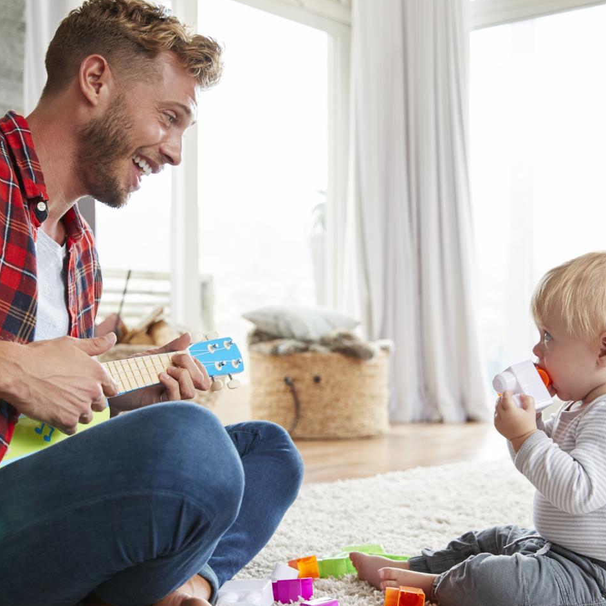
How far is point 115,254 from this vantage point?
12.2ft

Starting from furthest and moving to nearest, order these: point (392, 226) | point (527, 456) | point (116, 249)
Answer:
point (392, 226)
point (116, 249)
point (527, 456)

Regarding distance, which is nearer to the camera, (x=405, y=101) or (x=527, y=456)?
(x=527, y=456)

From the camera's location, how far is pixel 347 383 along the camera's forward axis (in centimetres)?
367

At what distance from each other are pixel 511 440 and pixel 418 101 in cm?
331

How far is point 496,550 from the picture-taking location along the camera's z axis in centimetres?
144

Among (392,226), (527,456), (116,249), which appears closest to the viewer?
(527,456)

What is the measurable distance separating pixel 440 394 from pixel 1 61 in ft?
8.26

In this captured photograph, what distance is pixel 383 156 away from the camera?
444 centimetres

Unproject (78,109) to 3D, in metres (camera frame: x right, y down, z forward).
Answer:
(-0.31, -0.27, 1.22)

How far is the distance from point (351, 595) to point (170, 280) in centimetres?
262

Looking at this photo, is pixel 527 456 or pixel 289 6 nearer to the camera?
pixel 527 456

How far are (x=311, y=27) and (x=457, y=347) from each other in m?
1.79

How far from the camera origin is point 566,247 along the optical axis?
173 inches

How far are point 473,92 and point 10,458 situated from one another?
12.6 feet

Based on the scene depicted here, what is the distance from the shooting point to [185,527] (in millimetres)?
955

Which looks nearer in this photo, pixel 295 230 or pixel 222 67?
pixel 222 67

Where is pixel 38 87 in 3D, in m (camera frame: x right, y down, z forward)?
(-0.84, -0.68, 2.80)

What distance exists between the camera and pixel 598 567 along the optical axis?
1236 mm

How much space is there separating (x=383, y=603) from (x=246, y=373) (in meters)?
3.06

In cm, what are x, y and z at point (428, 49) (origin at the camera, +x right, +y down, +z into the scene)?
(61, -122, 430)

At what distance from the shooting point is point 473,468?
8.76ft

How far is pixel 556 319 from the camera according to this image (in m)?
1.30
